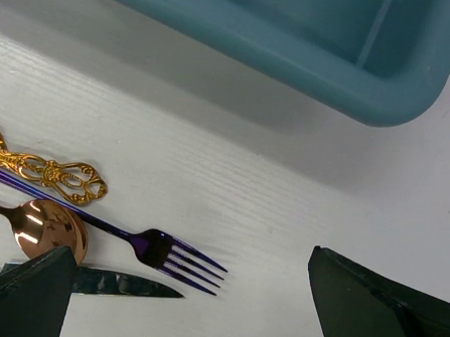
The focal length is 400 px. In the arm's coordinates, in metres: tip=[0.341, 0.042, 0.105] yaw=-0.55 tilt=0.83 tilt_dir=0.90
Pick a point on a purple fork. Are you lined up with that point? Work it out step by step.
Purple fork: pixel (172, 253)
Spot straight below the gripper: (169, 227)
Error right in the picture ≈ 0.002 m
Error up in the picture ≈ -0.016 m
Picture right, in the arm's axes = (cos(yaw), sin(yaw)) = (cos(-0.55), sin(-0.55)) = (0.853, -0.523)
Picture up, in the arm's axes = (-sin(yaw), cos(yaw)) = (0.523, 0.853)
Move = error right × picture right + error up × picture up = 0.002 × (0.853, -0.523) + (-0.016) × (0.523, 0.853) = (-0.007, -0.015) m
New position = tip + move = (0.341, 0.042) + (-0.007, -0.015) = (0.334, 0.027) m
Distance to move = √((-0.007)² + (-0.015)²) = 0.017 m
Lined up (within 0.02 m)? 0.017 < 0.02, so yes
